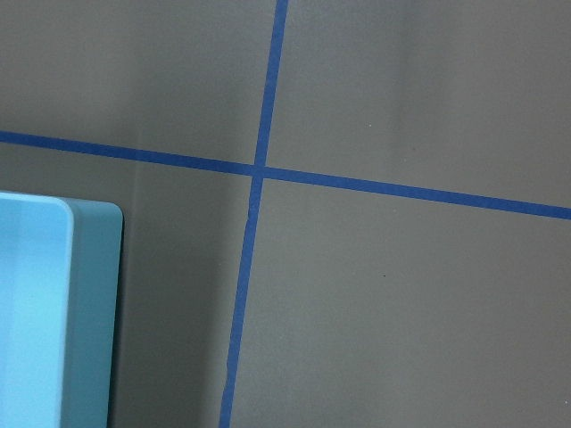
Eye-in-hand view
3D dist the surface at [133, 193] to the surface at [34, 300]: 13.5 cm
depth to the surface at [49, 316]: 37.9 cm
the surface at [133, 193] distance from viewpoint: 37.7 cm
the surface at [314, 290] depth estimate: 38.1 cm
measured depth of the surface at [34, 300]: 37.9 cm
